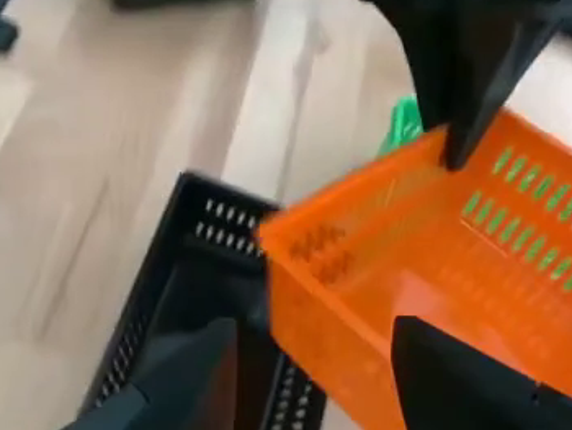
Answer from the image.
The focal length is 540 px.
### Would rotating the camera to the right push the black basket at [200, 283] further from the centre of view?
Yes

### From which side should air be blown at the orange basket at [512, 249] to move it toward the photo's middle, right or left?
Right

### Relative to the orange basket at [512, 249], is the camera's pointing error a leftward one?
Yes

